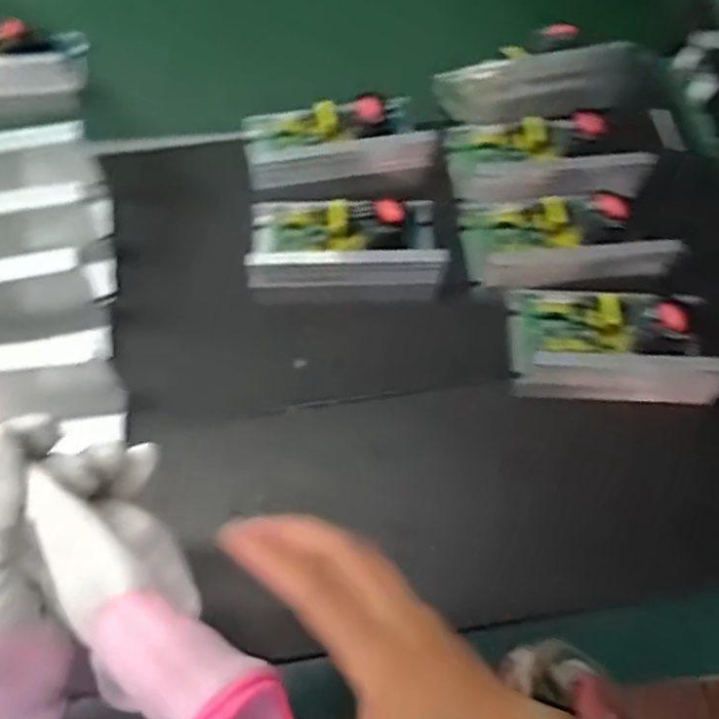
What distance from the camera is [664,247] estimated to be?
508 millimetres

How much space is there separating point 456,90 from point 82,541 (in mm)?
488

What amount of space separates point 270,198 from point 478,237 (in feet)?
0.51

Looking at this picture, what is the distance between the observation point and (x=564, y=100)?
60.9 centimetres

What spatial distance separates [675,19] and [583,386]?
338mm

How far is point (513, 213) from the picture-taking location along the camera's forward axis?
539 millimetres

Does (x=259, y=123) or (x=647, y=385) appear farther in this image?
(x=259, y=123)

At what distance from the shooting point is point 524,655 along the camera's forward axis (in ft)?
1.15

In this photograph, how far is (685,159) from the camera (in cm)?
60.6

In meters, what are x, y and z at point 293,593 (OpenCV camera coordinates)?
(-0.026, 0.090, 0.274)

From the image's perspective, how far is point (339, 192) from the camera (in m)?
0.55

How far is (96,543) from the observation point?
27.6cm

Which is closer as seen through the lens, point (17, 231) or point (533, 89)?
point (17, 231)

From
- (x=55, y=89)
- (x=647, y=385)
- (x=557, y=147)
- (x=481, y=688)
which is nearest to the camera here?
(x=481, y=688)

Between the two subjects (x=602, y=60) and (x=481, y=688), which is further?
(x=602, y=60)

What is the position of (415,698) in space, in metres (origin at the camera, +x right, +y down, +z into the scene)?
(0.021, 0.131, 0.275)

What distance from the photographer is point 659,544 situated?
1.661 feet

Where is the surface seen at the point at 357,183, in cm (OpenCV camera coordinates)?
(-0.2, -13.3, 55.3)

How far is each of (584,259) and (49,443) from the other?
37.8 cm

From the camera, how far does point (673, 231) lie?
0.62m

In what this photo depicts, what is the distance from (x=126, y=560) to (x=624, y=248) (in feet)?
1.29

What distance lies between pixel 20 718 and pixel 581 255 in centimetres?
43.3

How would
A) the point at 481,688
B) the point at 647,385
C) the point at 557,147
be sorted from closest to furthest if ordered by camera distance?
the point at 481,688 → the point at 647,385 → the point at 557,147
